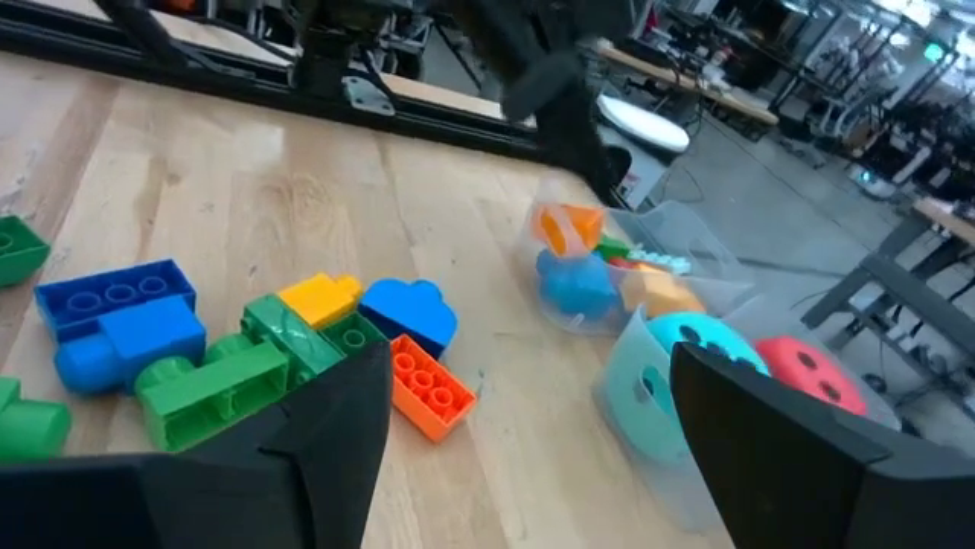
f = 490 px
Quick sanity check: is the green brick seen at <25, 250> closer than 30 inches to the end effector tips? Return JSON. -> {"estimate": true}
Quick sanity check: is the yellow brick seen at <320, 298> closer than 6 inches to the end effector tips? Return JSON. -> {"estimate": false}
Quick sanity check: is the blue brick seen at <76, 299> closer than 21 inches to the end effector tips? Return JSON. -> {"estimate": true}
